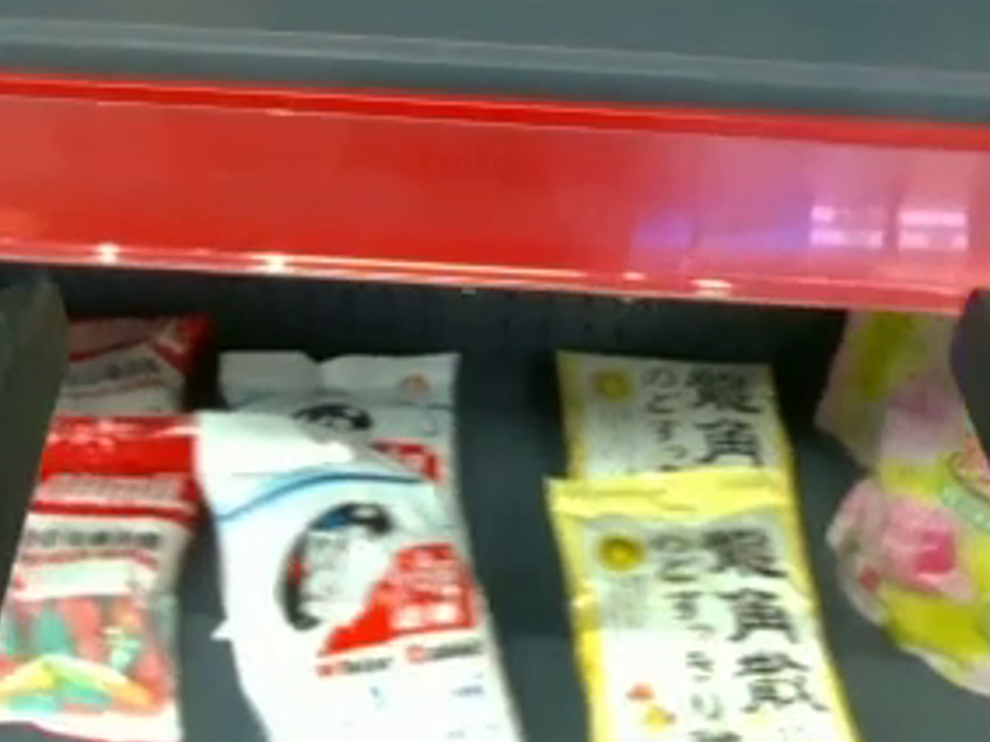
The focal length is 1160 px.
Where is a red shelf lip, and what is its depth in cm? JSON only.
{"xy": [26, 166], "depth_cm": 24.3}
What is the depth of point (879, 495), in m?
0.59
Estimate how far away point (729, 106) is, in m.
0.24
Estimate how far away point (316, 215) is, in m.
0.24
